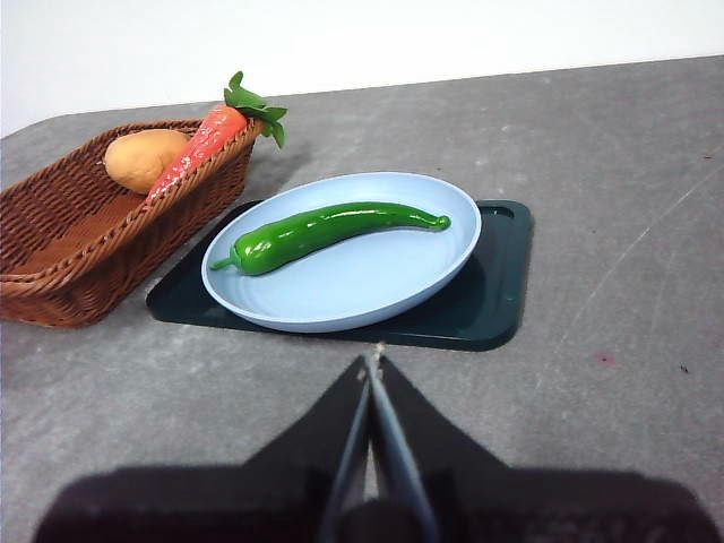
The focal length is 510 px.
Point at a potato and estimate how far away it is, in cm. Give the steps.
Pixel: (143, 160)
Edge pixels: (116, 183), (162, 129)
Apparent span = √((162 − 116)² + (183 − 129)²) = 71 px
Real span ≈ 6.8 cm
Distance = focal length × real span ÷ apparent span = 510 × 6.8 ÷ 71 = 48.8 cm
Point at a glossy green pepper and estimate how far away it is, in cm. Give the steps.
Pixel: (326, 231)
Edge pixels: (227, 257), (419, 209)
Apparent span = √((419 − 227)² + (257 − 209)²) = 198 px
Real span ≈ 14.5 cm
Distance = focal length × real span ÷ apparent span = 510 × 14.5 ÷ 198 = 37.3 cm
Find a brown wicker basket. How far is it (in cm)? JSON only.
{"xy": [68, 259], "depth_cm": 32.2}
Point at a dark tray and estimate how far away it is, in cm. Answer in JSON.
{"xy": [498, 300], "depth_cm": 31.0}
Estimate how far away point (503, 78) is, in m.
0.66
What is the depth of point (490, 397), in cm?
25.9
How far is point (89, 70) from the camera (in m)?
0.83
